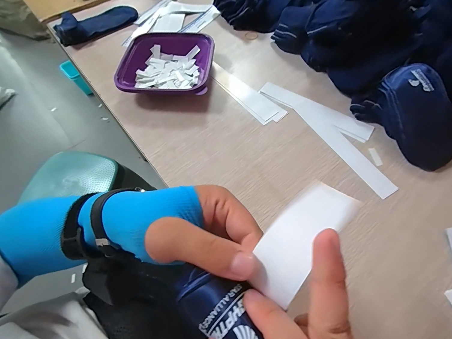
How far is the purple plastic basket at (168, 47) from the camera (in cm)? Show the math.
Opposite edges: (120, 61), (211, 64)
True span ≈ 19.2 cm
Apparent span = √((211 − 120)² + (64 − 61)²) = 91 px
Focal length ≈ 220 px
Distance from the camera = focal length × true span / apparent span = 220 × 19.2 / 91 = 46.4 cm
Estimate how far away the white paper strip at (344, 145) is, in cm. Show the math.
Opposite edges: (303, 101), (391, 194)
True span ≈ 22.2 cm
Apparent span = √((391 − 303)² + (194 − 101)²) = 128 px
Distance from the camera = focal length × true span / apparent span = 220 × 22.2 / 128 = 38.2 cm
